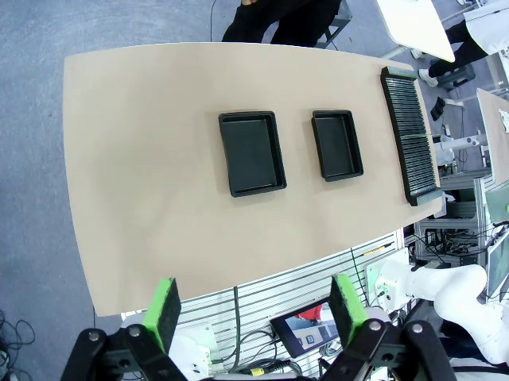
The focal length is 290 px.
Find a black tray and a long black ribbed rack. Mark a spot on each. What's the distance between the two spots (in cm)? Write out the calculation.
Black tray: at (248, 132), depth ≈ 67.0 cm
Long black ribbed rack: at (410, 134), depth ≈ 87.8 cm
Offset across the image ≈ 56.0 cm
Depth offset = 87.8 - 67.0 = 20.8 cm
Distance = √(offset across the image² + depth offset²) = √(56.0² + 20.8²) = 59.7 cm
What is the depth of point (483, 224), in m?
1.436
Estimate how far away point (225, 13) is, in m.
1.580
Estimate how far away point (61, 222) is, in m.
1.205
